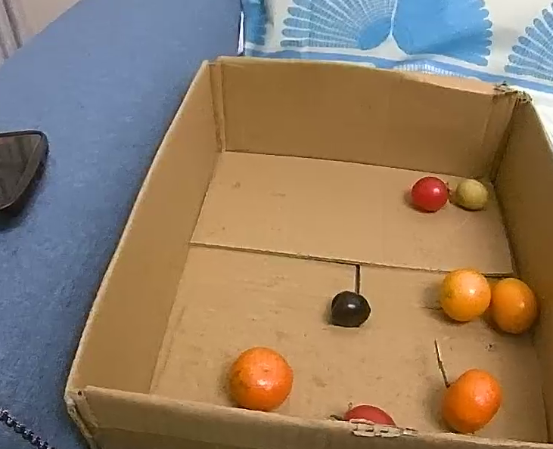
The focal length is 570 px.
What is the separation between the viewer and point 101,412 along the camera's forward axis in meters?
0.244

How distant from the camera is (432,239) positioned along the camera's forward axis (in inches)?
18.10

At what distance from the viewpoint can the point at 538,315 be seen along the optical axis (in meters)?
0.378

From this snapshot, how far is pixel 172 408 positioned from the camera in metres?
0.233

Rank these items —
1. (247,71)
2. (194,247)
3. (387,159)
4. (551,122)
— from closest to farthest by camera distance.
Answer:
(194,247), (247,71), (387,159), (551,122)

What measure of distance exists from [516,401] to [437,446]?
6.12 inches

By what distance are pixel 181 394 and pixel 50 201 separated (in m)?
0.149

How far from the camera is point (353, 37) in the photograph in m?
0.709

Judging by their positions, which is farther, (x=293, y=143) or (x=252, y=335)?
(x=293, y=143)

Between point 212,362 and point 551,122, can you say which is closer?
point 212,362

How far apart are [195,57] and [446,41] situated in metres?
0.353

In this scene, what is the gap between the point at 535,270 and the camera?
39.4 cm

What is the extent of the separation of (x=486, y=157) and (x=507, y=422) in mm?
260

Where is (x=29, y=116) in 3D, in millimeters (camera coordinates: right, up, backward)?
(-174, 84, -373)

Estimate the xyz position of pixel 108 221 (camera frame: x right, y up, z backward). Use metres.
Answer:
(-0.105, 0.004, -0.344)

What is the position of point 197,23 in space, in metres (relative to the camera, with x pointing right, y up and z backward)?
(-0.079, 0.215, -0.564)

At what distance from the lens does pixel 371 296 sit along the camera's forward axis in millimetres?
417

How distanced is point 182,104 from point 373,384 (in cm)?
24.6

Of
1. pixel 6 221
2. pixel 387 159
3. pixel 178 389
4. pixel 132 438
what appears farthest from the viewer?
pixel 387 159

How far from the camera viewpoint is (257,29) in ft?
2.330

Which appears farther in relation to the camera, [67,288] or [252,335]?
[252,335]

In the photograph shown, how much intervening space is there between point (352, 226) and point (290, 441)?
26.1 centimetres

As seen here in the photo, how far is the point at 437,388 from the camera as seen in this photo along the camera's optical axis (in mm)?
356
